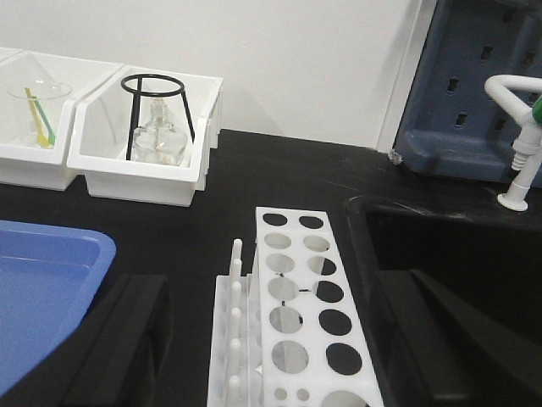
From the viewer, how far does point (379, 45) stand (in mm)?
693

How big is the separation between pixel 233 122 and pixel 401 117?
30.0 cm

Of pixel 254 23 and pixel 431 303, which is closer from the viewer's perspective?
pixel 431 303

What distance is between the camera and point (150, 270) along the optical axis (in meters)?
0.441

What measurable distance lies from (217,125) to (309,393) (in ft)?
1.702

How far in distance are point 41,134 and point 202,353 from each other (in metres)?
0.407

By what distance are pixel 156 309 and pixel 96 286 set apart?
0.308 m

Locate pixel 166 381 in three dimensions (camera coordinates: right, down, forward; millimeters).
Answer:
(-83, 152, 339)

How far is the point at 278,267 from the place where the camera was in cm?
32.8

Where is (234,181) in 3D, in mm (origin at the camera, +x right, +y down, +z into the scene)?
(-53, -15, 619)

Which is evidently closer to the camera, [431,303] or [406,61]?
[431,303]

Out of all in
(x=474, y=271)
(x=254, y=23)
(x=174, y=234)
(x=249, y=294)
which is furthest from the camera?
(x=254, y=23)

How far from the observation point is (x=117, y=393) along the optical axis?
0.240 ft

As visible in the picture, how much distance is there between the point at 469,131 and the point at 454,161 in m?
0.099

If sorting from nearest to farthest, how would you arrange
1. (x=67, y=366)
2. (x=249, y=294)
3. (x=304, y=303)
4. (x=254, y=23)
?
1. (x=67, y=366)
2. (x=304, y=303)
3. (x=249, y=294)
4. (x=254, y=23)

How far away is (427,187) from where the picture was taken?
0.672m

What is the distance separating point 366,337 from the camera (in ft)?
1.322

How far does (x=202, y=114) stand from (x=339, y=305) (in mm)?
320

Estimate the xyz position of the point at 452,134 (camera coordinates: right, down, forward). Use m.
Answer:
(0.316, -0.098, 0.732)

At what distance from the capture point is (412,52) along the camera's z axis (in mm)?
687

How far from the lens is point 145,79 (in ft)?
1.940

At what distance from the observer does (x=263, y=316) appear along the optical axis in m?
0.284

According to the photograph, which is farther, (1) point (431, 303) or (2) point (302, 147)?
(2) point (302, 147)
